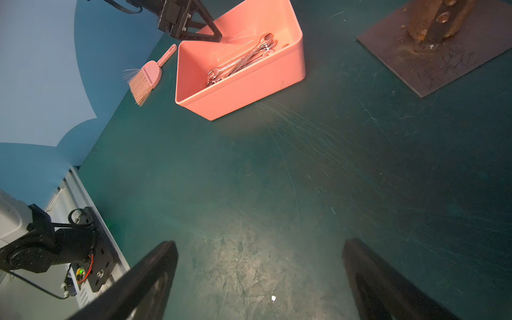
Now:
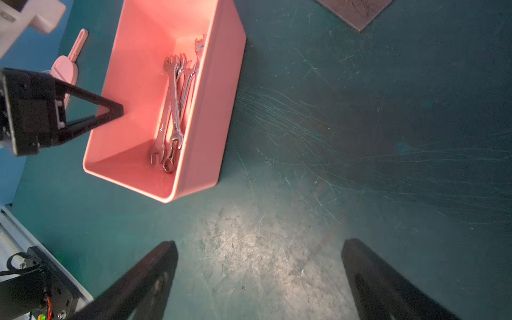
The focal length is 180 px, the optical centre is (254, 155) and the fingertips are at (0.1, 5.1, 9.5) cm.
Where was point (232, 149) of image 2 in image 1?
[284, 170]
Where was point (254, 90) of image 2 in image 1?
[313, 124]
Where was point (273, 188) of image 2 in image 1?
[317, 214]
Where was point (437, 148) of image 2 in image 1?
[489, 218]
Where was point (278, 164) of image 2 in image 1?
[326, 193]
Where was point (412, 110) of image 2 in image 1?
[467, 177]
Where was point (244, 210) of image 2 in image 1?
[287, 226]
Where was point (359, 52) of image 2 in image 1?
[419, 114]
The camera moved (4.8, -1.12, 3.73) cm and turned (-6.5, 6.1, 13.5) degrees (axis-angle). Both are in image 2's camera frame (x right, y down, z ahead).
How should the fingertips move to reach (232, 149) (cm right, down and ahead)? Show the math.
Same point in image 1: (284, 170)
Lens distortion: small
With the camera's turn undone = (284, 170) rotated by (6.5, -6.1, -13.5) degrees = (265, 145)
Shift in x = 265 - 232 = 33 px
Pixels from centre = 265 - 254 = 11 px
Depth = (focal length * move right - pixels from centre * move ahead) / shift = (180 * 4.8 - 11 * 3.73) / 33 = (864 - 41.03) / 33 = 822.97 / 33 = 24.9 cm
Right of the camera = (x - centre x) * depth / focal length = (232 - 254) * 24.9 / 180 = -3.0 cm
Down from the camera = (y - centre y) * depth / focal length = (149 - 155) * 24.9 / 180 = -0.8 cm
From the fingertips = (right, down, depth) - fingertips = (-3.0, -0.8, 24.9) - (0.1, 5.1, 9.5) = (-3.1, -5.9, 15.4) cm
Between the fingers? no
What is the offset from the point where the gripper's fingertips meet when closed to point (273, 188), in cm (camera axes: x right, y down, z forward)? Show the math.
Same point in image 1: (317, 214)
Lens distortion: small
With the camera's turn undone = (317, 214) rotated by (6.5, -6.1, -13.5) degrees = (304, 178)
Shift in x = 304 - 273 = 31 px
Pixels from centre = 304 - 254 = 50 px
Depth = (focal length * move right - pixels from centre * move ahead) / shift = (180 * 4.8 - 50 * 3.73) / 31 = (864 - 186.5) / 31 = 677.5 / 31 = 21.9 cm
Right of the camera: about 2.2 cm
Down from the camera: about 3.9 cm
From the fingertips = (right, down, depth) - fingertips = (2.2, 3.9, 21.9) - (0.1, 5.1, 9.5) = (2.1, -1.2, 12.4) cm
Between the fingers? no
